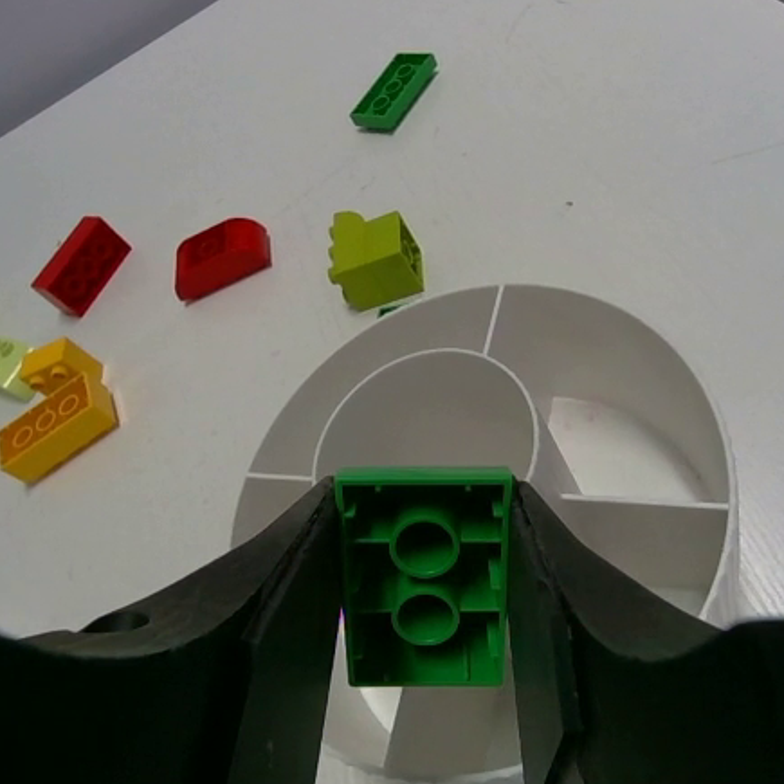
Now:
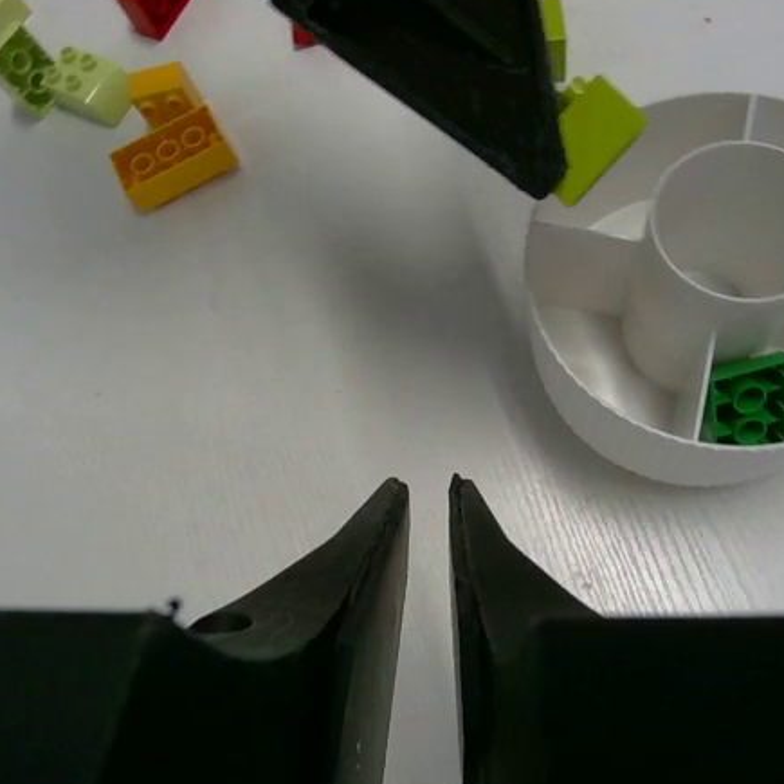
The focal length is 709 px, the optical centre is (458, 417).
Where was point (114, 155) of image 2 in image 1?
[1, 432]
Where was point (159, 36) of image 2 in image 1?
[79, 314]
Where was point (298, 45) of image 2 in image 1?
[189, 301]
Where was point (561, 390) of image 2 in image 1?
hidden
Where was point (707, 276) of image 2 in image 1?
hidden
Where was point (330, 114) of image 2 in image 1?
[204, 361]
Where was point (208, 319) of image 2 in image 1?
[61, 590]
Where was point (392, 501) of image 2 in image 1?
on the gripper
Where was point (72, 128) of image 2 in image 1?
out of view
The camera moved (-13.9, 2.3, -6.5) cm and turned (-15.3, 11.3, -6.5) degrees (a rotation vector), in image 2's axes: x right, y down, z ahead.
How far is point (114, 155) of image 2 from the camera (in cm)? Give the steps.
Same point in image 1: (1, 432)
Lens distortion: small
With the camera's turn undone = (1, 432) rotated by (15.3, -11.3, 6.5) degrees = (-245, 150)
Parallax in x = -245 - 114 = -359 px
Pixels from centre = -245 - 458 = -703 px
Depth = (focal length * move right - pixels from centre * move ahead) / parallax = (709 * (-13.9) - (-703) * (-6.5)) / (-359) = (-9855.1 - 4569.5) / (-359) = -14424.6 / (-359) = 40.2 cm
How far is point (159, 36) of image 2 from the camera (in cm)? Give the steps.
Same point in image 1: (79, 314)
Lens distortion: small
With the camera's turn undone = (79, 314) rotated by (15.3, -11.3, 6.5) degrees = (-146, 11)
Parallax in x = -146 - 159 = -305 px
Pixels from centre = -146 - 458 = -604 px
Depth = (focal length * move right - pixels from centre * move ahead) / parallax = (709 * (-13.9) - (-604) * (-6.5)) / (-305) = (-9855.1 - 3926) / (-305) = -13781.1 / (-305) = 45.2 cm
